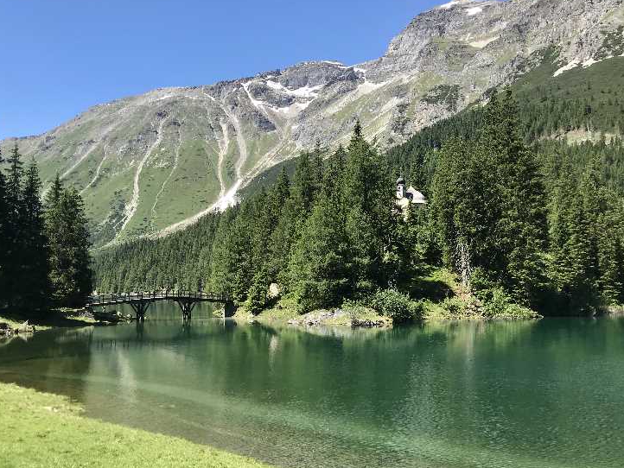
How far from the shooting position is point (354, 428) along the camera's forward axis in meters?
26.6

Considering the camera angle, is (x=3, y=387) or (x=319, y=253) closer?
(x=3, y=387)

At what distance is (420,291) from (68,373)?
178ft

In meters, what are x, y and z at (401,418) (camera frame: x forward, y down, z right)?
(28.36, 10.55, 5.12)

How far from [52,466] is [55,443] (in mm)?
2810

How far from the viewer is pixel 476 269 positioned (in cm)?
7914

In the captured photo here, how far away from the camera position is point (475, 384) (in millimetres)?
35549

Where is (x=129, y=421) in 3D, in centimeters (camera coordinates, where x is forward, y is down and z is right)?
(2737, 1047, -1018)

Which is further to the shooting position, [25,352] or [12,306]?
[12,306]

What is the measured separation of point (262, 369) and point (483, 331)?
32183mm

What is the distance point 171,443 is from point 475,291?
65.8 metres

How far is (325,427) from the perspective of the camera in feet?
87.8

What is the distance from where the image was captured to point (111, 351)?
181ft

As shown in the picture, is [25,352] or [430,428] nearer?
[430,428]

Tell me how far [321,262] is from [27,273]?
43262mm

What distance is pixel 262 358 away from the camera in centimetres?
4852

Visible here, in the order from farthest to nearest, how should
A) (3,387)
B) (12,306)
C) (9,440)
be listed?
1. (12,306)
2. (3,387)
3. (9,440)

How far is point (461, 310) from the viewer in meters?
76.9

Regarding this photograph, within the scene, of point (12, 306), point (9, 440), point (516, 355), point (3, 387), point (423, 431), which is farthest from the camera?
point (12, 306)

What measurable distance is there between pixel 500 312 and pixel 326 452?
59.9m

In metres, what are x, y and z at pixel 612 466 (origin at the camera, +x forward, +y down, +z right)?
(21.40, 9.95, 12.83)

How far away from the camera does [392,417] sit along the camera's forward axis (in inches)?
1124
